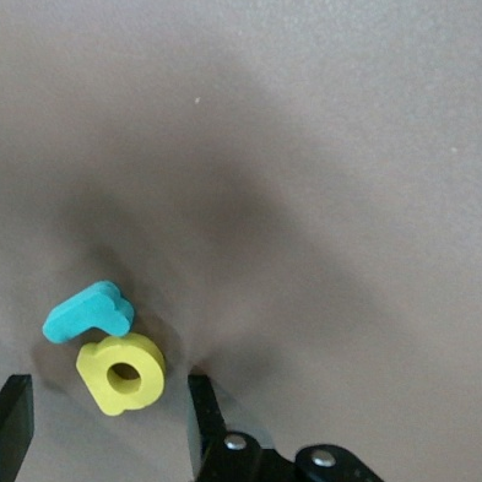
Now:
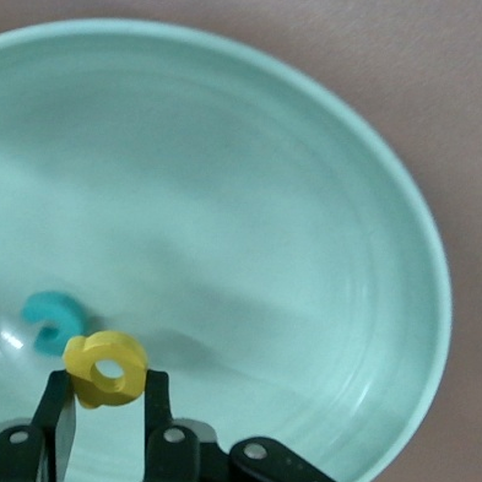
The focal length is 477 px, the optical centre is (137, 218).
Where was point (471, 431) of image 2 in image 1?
out of view
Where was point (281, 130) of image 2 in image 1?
out of view
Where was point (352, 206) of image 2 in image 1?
out of view
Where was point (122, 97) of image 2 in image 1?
out of view
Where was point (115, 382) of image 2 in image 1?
moved
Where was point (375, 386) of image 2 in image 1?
out of view
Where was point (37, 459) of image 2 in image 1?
on the gripper
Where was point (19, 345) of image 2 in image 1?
out of view
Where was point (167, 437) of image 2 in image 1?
on the gripper
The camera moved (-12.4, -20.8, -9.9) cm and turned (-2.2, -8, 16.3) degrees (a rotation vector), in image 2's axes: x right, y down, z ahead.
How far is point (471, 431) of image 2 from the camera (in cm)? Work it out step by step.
Match in image 1: out of view, so can't triangulate
Estimated depth ~ 18.1 cm
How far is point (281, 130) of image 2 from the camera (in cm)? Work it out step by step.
Match in image 1: out of view, so can't triangulate
Estimated depth ~ 13.5 cm
